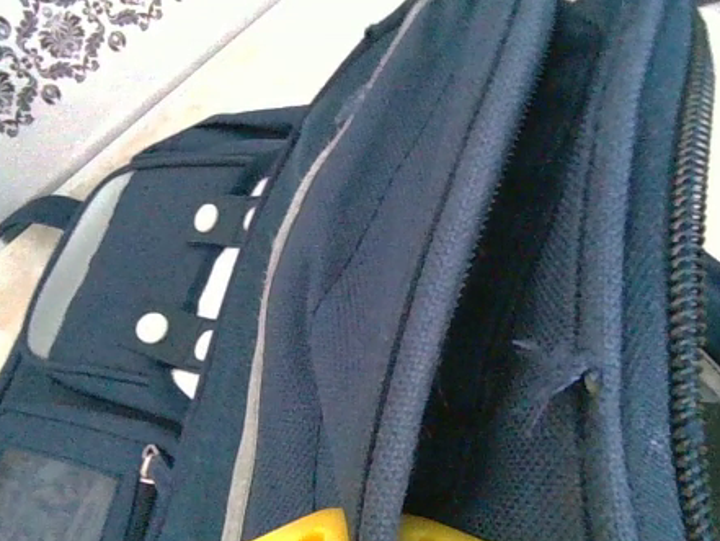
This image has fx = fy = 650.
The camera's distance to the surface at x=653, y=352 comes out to 3.0 in.
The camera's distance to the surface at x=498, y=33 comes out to 3.5 in.
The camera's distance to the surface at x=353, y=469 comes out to 3.0 in.
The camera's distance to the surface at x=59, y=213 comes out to 17.4 in.
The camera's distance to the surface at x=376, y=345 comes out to 3.2 in.
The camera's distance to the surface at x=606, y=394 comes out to 2.9 in.
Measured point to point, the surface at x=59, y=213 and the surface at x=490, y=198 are 16.8 in apart.
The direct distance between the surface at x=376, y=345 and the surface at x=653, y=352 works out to 1.3 in.
